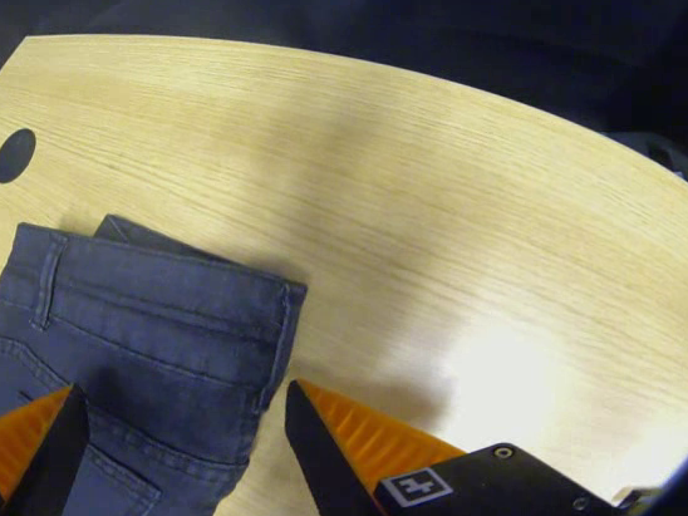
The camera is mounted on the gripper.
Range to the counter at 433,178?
18.6 cm
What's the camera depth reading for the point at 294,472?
15.8 cm
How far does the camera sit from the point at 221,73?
22.0 cm
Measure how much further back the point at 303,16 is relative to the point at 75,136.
24.9 cm
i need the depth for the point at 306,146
19.9 cm
